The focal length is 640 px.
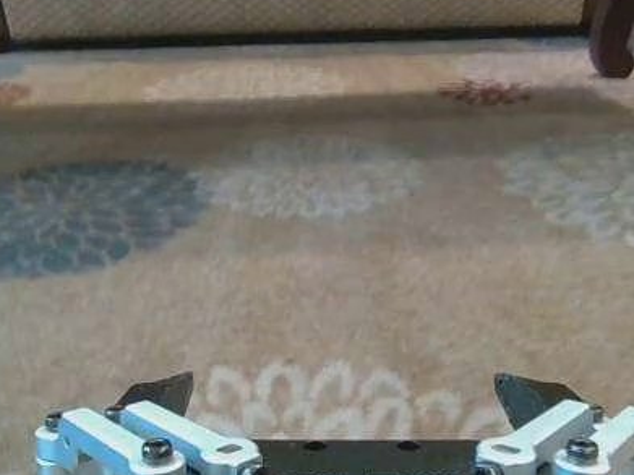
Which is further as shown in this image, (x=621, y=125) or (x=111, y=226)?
(x=621, y=125)

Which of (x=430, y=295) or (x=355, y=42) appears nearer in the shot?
(x=430, y=295)

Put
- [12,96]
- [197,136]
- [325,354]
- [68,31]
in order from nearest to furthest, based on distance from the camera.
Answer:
[325,354] → [197,136] → [12,96] → [68,31]

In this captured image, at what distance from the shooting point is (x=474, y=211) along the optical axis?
80.5 cm

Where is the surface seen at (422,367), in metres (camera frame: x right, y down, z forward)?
(0.088, 0.108, 0.531)

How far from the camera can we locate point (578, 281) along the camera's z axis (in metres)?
0.648

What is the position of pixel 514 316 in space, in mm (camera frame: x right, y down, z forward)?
(185, 74, 593)

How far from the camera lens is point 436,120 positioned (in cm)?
115.8

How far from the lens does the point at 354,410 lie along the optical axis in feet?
1.593

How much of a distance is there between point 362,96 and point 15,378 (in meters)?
0.968

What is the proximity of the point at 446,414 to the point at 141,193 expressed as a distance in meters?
0.556

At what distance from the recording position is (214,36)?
1.841 m

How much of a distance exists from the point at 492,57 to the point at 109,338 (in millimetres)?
1372

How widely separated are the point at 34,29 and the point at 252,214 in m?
1.325

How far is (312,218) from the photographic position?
31.24 inches

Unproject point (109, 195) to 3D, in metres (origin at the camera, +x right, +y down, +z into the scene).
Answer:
(-0.285, -0.058, 0.872)

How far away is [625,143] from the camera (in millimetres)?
1027

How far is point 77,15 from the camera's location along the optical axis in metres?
1.763

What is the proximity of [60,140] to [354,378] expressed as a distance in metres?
0.804

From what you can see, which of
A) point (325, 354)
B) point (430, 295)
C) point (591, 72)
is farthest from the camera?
point (591, 72)

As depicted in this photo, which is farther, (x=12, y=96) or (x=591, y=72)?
(x=591, y=72)

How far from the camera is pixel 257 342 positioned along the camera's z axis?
56.6 centimetres

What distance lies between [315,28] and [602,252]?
1.318 m
